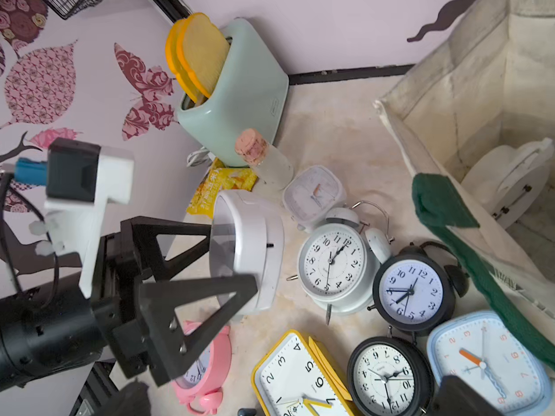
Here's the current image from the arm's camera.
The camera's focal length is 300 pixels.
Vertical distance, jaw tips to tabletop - 0.310 metres
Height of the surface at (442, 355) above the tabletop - 0.028 metres
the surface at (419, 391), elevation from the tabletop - 0.050 metres
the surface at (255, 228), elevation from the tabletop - 0.239 metres
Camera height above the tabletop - 0.403 metres
